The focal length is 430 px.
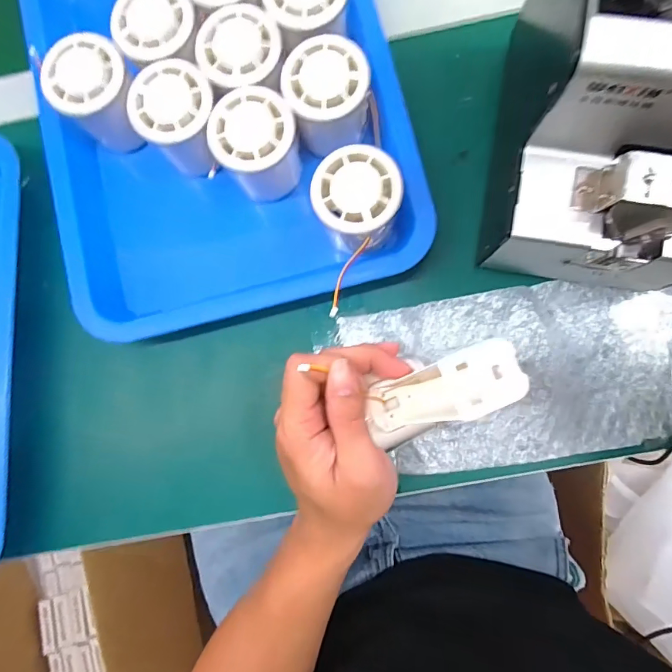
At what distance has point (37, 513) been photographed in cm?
33.2

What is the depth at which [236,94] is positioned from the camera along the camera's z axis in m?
0.289

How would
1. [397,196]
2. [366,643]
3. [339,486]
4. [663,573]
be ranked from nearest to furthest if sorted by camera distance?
[339,486], [397,196], [366,643], [663,573]

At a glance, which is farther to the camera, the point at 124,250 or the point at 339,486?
the point at 124,250

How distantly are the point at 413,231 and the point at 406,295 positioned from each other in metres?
0.052

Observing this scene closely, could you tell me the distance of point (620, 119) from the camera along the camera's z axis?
0.241m

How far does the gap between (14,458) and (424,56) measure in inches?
18.12

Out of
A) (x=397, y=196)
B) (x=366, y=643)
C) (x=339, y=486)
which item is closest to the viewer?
(x=339, y=486)

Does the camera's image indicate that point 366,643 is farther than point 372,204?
Yes

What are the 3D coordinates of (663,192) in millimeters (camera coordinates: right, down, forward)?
(168, -74, 222)

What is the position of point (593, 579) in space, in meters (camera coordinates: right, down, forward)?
(0.337, 0.319, 0.565)

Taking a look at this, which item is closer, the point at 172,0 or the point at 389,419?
the point at 389,419

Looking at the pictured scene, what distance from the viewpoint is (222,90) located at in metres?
0.291

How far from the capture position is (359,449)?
236 mm

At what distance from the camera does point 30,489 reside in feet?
1.108

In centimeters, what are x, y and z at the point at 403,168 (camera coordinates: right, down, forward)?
(4.9, -12.0, 30.9)

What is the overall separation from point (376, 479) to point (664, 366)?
9.04 inches

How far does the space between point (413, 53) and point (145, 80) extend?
211 mm

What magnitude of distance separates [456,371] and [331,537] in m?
0.153

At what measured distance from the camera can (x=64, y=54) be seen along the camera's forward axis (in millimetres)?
295

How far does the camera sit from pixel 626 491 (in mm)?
706

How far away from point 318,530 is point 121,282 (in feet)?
0.764

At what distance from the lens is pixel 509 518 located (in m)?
0.438
